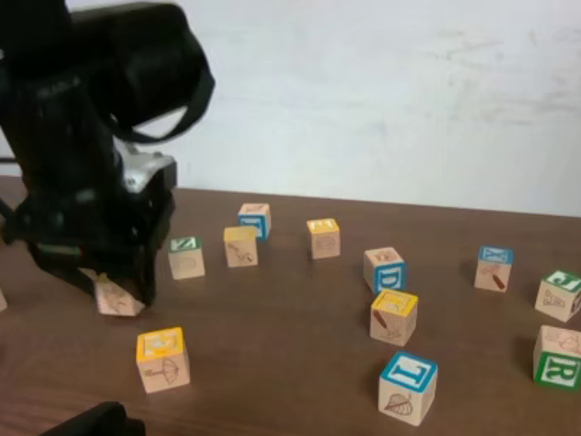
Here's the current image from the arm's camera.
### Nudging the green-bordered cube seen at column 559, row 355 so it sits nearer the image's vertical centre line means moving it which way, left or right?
left

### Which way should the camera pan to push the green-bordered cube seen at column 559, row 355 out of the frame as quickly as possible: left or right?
left

